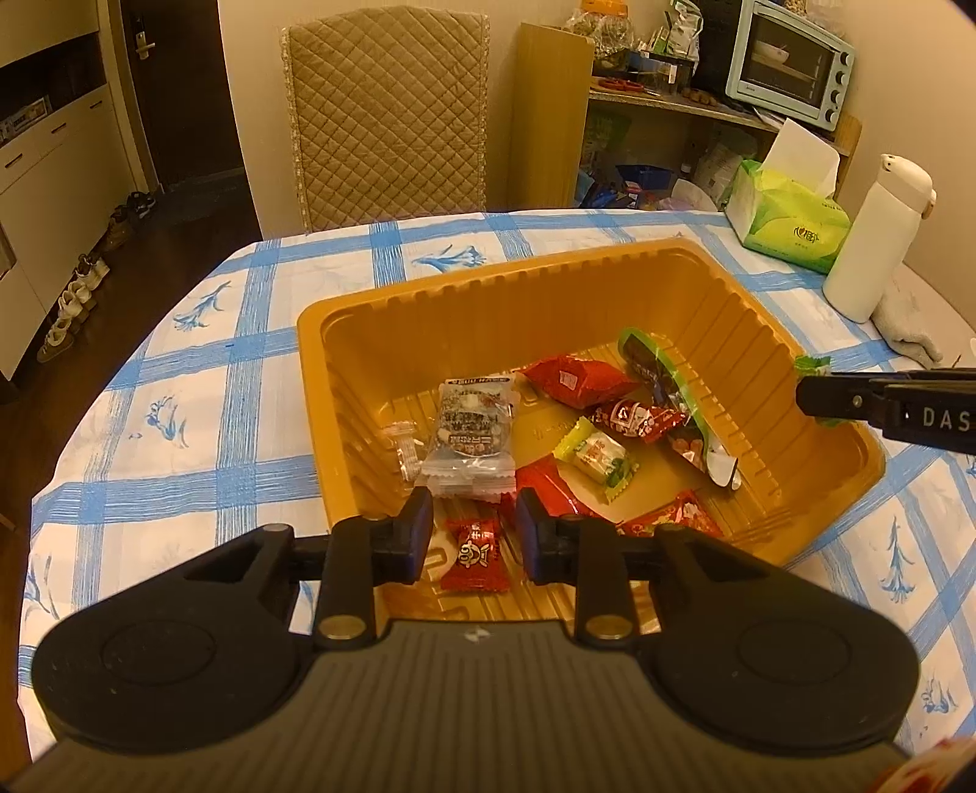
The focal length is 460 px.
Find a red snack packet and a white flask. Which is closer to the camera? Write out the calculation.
Red snack packet: pixel (581, 383), depth: about 24.7 cm
White flask: pixel (859, 260), depth: about 33.0 cm
Compare the depths: 24.7 < 33.0
Answer: red snack packet
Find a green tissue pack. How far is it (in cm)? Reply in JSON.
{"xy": [778, 216], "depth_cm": 39.0}
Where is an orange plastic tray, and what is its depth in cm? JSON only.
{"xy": [377, 354], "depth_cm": 25.8}
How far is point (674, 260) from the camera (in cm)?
29.5
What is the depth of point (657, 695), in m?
0.045
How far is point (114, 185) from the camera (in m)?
1.812
